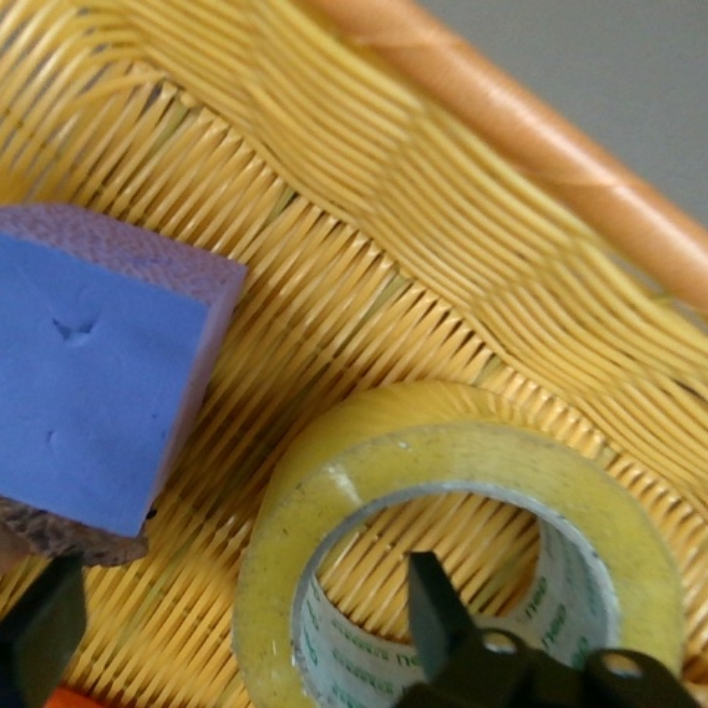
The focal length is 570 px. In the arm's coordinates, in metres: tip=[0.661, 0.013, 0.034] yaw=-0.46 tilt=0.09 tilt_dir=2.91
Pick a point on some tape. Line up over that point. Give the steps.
Tape: at (459, 487)
Spot straight below the gripper: (247, 564)
Gap right in the image ≈ 0.053 m
Gap up in the image ≈ 0.033 m
Image right, in the arm's axes = (cos(yaw), sin(yaw)) = (cos(-0.46), sin(-0.46)) = (0.896, -0.444)
Image up, in the arm's axes = (-sin(yaw), cos(yaw)) = (0.444, 0.896)
Move = gap right × image right + gap up × image up = 0.053 × (0.896, -0.444) + 0.033 × (0.444, 0.896) = (0.062, 0.006) m
Goal = tip + move = (0.661, 0.013) + (0.062, 0.006) = (0.723, 0.019) m
Length of the move = √(0.062² + 0.006²) = 0.062 m
Lined up before the move (within 0.02 m)? 0.062 ≥ 0.02, so no
